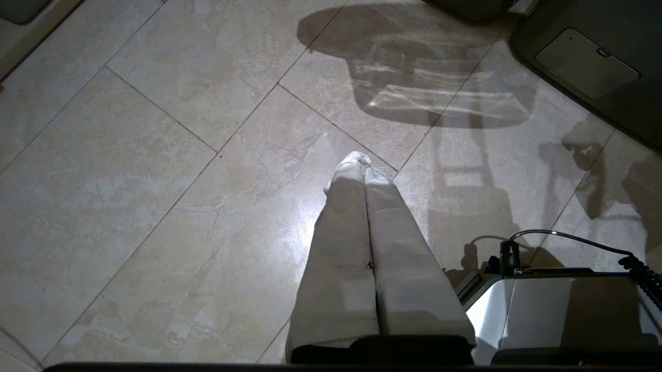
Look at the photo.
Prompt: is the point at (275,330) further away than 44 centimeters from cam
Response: Yes.

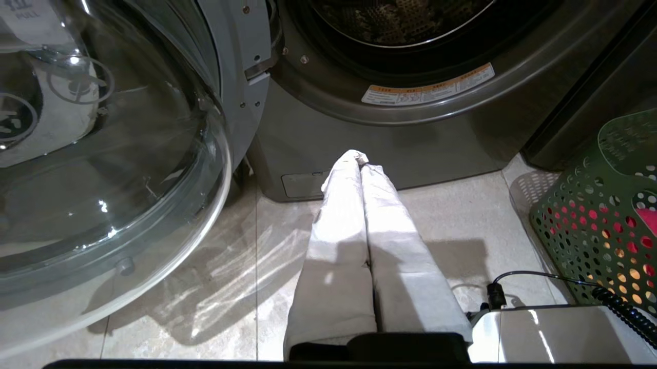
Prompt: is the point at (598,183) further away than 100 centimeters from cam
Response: No.

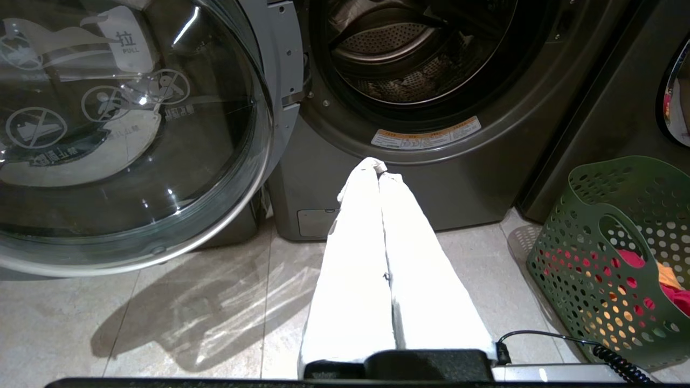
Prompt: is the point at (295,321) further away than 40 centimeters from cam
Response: Yes.

